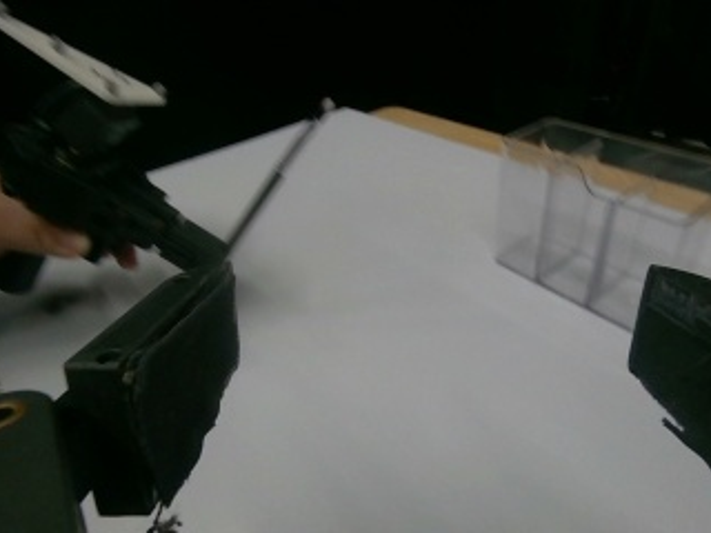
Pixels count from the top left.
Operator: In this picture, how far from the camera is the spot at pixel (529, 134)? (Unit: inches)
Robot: 13.4
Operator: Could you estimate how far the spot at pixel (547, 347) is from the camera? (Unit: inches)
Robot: 12.0
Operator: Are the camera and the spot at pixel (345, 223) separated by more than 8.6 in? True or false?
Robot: true
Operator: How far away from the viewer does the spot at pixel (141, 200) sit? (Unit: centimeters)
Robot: 32.4
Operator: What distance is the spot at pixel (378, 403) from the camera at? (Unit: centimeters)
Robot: 28.3
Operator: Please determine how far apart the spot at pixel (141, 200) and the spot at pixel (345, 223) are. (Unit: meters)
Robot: 0.186
